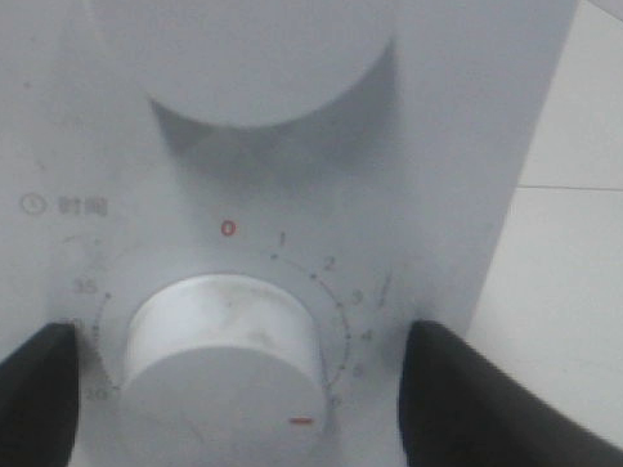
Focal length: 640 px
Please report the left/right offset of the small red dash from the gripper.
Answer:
Right by 1 centimetre.
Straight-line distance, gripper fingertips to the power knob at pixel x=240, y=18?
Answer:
7 centimetres.
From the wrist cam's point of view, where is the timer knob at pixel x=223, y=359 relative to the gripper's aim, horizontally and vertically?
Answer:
Left by 0 centimetres and up by 1 centimetre.
